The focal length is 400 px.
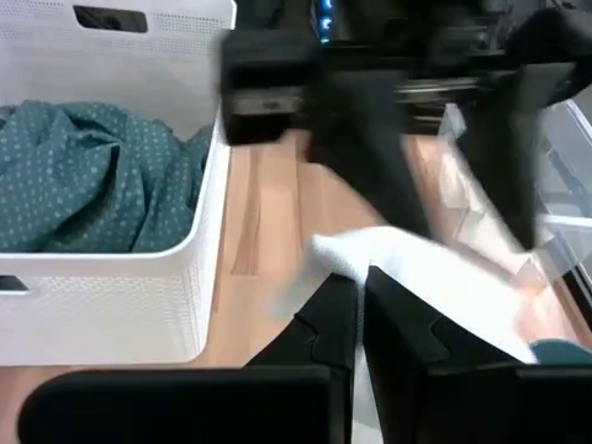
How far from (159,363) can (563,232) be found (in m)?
0.429

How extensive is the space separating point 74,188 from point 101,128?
107 millimetres

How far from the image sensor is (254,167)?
1.989 ft

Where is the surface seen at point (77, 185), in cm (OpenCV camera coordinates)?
(-14.7, -2.5, 28.2)

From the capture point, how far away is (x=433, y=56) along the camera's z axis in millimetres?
168

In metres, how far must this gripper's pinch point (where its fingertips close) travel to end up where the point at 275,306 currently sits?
0.364

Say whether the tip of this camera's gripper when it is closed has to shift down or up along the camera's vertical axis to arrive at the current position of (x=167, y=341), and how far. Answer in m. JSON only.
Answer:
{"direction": "down", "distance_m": 0.085}

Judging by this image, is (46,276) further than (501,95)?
Yes

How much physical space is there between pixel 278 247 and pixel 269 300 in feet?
0.250

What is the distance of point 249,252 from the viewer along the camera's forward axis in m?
0.507

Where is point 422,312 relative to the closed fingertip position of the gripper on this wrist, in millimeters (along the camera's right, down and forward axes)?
(5, -1, -33)

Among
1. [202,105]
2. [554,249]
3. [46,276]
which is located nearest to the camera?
[46,276]

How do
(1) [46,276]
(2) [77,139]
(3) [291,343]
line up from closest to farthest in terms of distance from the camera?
(3) [291,343]
(1) [46,276]
(2) [77,139]

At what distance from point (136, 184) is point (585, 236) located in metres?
0.428

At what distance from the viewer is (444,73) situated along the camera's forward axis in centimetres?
17.7

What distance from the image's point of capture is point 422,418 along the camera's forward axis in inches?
2.40

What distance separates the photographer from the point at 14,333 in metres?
0.329

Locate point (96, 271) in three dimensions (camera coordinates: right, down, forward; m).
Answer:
(-0.117, 0.030, 0.247)

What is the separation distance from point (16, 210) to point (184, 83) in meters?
0.296

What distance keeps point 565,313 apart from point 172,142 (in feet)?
1.638

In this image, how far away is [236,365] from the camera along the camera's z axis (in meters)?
0.415

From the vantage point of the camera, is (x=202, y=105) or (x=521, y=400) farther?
(x=202, y=105)

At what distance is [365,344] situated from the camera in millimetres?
94

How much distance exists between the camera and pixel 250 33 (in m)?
0.144

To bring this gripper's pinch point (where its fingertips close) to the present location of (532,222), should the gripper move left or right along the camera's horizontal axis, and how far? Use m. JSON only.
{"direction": "right", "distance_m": 0.077}

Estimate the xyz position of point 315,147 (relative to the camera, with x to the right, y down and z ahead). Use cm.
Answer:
(0.9, -3.3, 17.6)
